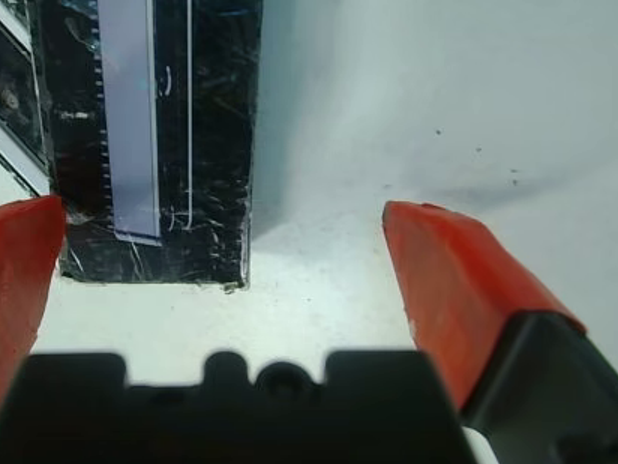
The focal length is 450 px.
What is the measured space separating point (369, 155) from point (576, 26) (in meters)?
0.05

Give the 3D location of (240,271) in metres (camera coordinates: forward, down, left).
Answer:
(0.130, 0.011, 0.020)

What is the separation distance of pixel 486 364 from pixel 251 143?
72 millimetres

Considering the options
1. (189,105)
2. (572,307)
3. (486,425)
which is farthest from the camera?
(572,307)

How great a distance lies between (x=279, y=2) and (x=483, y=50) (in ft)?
0.17

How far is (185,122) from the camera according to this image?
0.11m

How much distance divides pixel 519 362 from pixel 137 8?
10.7 centimetres

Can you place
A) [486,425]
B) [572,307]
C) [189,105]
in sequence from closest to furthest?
[486,425], [189,105], [572,307]

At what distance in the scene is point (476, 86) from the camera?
0.12 metres

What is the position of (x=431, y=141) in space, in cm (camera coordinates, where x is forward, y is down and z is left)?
(12.9, -2.4, -3.2)

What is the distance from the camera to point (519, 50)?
0.12 metres

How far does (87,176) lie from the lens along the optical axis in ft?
0.38

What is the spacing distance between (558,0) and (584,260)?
6.3cm

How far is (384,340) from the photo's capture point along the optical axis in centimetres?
15.2

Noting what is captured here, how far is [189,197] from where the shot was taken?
12.1cm

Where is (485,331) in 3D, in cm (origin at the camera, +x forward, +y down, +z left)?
(8.5, 1.7, -3.0)

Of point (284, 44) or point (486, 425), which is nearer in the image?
point (486, 425)

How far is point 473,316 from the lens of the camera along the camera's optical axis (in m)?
0.09

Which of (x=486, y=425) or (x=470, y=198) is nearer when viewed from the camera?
(x=486, y=425)

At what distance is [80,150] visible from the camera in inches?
4.44

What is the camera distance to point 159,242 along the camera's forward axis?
125 millimetres

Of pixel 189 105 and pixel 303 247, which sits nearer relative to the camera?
pixel 189 105

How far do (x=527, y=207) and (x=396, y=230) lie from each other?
0.04m
